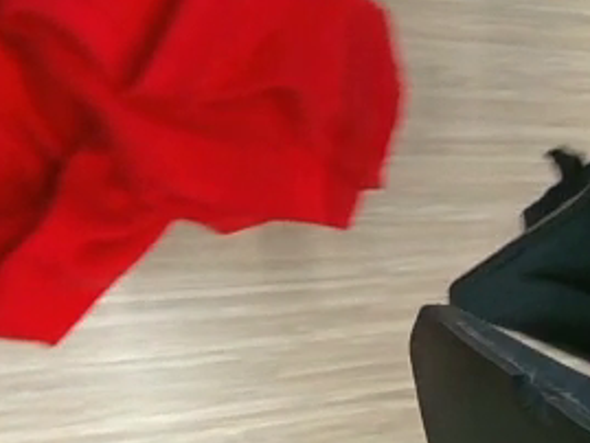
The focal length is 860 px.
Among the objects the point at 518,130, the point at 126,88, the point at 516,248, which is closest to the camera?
the point at 516,248

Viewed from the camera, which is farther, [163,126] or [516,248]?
[163,126]

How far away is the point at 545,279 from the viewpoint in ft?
1.017

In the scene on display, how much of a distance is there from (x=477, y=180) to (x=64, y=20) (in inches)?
11.45

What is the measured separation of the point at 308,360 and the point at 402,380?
0.216ft

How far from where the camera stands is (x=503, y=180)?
0.550 meters

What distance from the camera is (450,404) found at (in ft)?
0.454

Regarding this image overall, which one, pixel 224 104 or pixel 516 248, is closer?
pixel 516 248

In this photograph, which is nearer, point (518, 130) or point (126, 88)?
point (126, 88)

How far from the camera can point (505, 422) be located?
11.8cm

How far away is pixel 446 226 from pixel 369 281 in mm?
65

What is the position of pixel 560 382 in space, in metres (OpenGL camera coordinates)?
(0.033, -0.021, -0.114)

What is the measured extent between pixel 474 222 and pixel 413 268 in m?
0.054

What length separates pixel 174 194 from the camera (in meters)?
0.369

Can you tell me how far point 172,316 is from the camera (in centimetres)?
42.8

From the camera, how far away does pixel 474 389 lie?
0.128 metres

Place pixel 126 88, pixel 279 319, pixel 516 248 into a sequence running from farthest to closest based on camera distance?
pixel 279 319 > pixel 126 88 > pixel 516 248

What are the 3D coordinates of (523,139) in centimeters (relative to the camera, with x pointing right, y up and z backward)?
(14.0, 5.1, -56.0)

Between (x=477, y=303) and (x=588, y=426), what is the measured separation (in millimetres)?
233

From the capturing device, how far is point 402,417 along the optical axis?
0.505 m

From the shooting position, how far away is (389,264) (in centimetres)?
50.2

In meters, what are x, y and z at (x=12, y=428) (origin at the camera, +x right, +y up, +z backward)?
(-0.130, -0.095, -0.383)

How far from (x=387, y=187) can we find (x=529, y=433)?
0.394 metres
